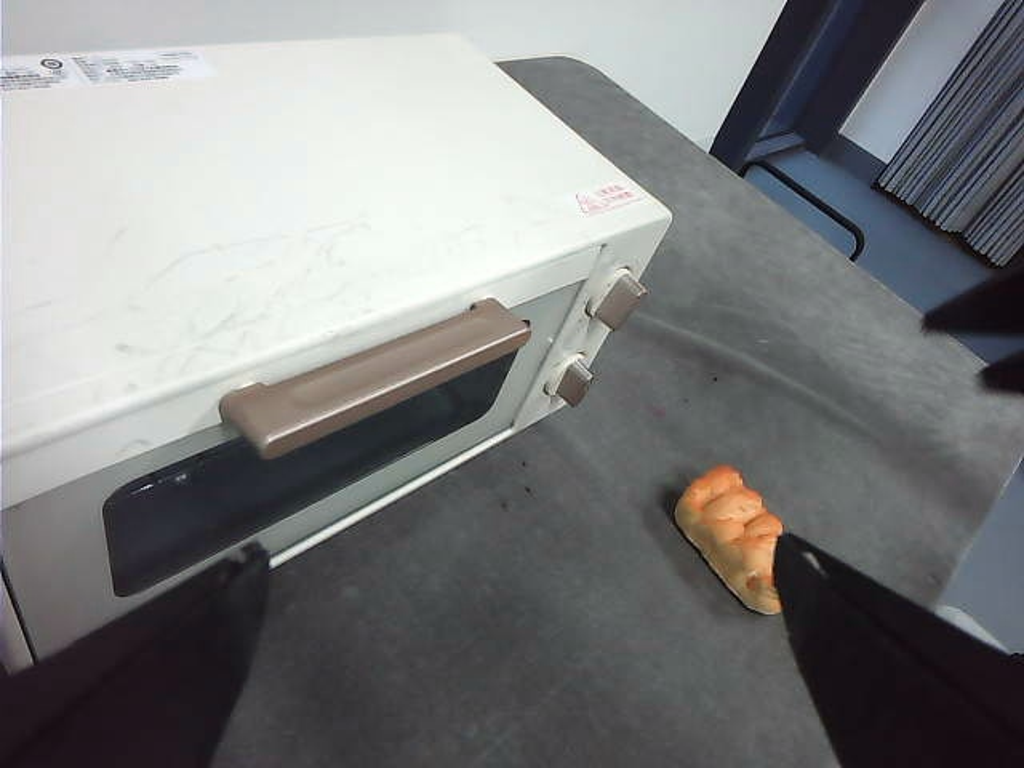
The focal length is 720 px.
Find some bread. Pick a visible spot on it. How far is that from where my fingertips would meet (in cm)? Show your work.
Where the fingertips would meet: pixel (530, 559), depth ≈ 12.3 cm
Bread: pixel (724, 519), depth ≈ 51.1 cm
Ahead = object depth - fingertip depth = 51.1 - 12.3 = 38.8 cm
Right of the fingertips ≈ 13.9 cm
Down from the fingertips ≈ 6.5 cm
Distance = sqrt(ahead^2 + right^2 + down^2) = sqrt(38.8^2 + 13.9^2 + 6.5^2) = 41.7 cm
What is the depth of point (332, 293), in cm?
28.9
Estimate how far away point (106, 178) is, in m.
0.292
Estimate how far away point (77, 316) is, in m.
0.243
